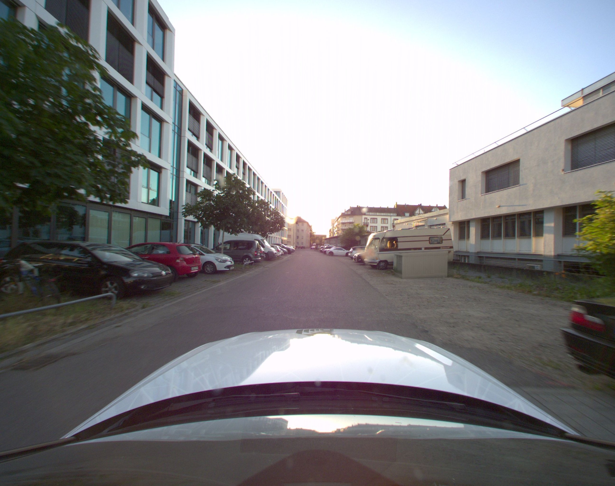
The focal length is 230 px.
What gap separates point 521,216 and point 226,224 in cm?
1876

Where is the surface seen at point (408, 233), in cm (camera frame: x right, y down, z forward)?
(626, -52, 1486)

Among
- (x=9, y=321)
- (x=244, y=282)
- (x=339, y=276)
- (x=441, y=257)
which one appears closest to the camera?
(x=9, y=321)

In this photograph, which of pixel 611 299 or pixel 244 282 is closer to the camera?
pixel 611 299

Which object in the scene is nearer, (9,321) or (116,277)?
(9,321)

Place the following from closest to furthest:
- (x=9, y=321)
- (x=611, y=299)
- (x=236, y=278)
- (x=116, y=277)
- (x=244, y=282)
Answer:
(x=611, y=299)
(x=9, y=321)
(x=116, y=277)
(x=244, y=282)
(x=236, y=278)

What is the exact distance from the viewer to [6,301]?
15.0ft

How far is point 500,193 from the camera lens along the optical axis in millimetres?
15843

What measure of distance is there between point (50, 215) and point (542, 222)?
73.4ft

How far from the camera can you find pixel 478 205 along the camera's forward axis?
17.7 metres

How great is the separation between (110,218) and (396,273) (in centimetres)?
1619

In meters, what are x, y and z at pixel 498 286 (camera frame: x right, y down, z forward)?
(7.21, 1.71, 8.89)

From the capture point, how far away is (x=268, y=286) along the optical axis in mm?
8796

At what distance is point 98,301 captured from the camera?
5436 millimetres

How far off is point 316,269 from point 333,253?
2079cm

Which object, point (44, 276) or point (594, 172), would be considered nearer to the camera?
point (44, 276)

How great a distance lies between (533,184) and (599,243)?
405 inches

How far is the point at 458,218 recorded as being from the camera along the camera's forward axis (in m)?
19.8

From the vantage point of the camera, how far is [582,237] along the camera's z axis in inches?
235

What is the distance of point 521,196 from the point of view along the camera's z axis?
47.1ft

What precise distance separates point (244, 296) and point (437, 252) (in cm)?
1304

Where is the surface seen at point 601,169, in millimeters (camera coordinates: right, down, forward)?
(13438, -3327, 10679)

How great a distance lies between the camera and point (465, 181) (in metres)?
19.5
